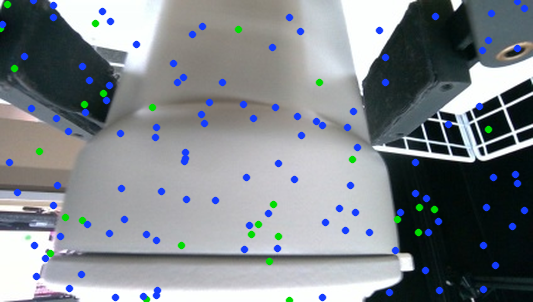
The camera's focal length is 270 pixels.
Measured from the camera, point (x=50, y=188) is 1.26 meters away.
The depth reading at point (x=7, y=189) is 1.21 meters.
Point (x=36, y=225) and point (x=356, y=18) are 1.93 meters apart.
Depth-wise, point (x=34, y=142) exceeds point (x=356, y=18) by 1.14 meters.
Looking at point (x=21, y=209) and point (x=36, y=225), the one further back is point (x=36, y=225).
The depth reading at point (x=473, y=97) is 0.26 meters.
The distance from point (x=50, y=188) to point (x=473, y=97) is 1.58 meters.
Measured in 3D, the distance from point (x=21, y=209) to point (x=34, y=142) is 0.32 meters.
